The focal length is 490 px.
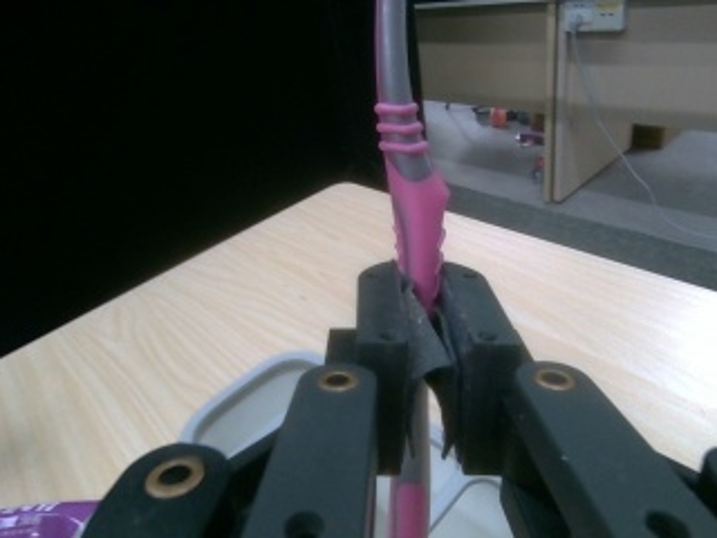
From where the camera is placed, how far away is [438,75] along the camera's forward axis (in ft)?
6.056

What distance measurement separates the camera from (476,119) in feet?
8.413

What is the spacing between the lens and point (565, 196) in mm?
1737

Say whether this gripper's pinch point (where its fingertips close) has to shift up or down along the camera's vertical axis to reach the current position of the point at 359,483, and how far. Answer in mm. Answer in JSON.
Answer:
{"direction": "down", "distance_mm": 16}

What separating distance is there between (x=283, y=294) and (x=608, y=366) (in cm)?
29.6

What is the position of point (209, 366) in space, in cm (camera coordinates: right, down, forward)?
(-12.8, 8.4, 42.2)

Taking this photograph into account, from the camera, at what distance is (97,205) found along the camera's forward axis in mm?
773

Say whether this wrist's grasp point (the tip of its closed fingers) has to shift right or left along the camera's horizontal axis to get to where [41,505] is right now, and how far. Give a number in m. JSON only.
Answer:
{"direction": "left", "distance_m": 0.208}

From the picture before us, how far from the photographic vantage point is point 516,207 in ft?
5.823

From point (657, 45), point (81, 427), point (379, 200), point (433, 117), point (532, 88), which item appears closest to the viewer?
point (81, 427)

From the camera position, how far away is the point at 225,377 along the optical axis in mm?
406

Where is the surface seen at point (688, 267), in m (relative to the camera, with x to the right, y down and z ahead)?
(0.925, -0.003, 1.330)

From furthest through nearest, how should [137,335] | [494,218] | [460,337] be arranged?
1. [494,218]
2. [137,335]
3. [460,337]

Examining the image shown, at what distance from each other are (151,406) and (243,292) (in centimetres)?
15.0

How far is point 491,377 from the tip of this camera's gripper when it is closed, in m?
0.040

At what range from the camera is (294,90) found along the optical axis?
0.947m

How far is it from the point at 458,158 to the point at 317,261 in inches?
71.70

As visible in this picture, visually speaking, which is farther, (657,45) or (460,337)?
(657,45)

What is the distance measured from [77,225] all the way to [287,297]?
470 millimetres

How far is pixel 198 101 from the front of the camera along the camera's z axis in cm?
82.2

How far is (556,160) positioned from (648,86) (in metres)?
0.353

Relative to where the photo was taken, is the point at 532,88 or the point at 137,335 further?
the point at 532,88

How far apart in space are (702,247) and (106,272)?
1534mm

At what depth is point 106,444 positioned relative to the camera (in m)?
0.371

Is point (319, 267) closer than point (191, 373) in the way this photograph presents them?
No

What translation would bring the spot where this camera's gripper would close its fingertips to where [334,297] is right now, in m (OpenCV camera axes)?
(-0.034, 0.020, 0.358)

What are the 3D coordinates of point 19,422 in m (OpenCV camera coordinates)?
(-0.281, 0.128, 0.409)
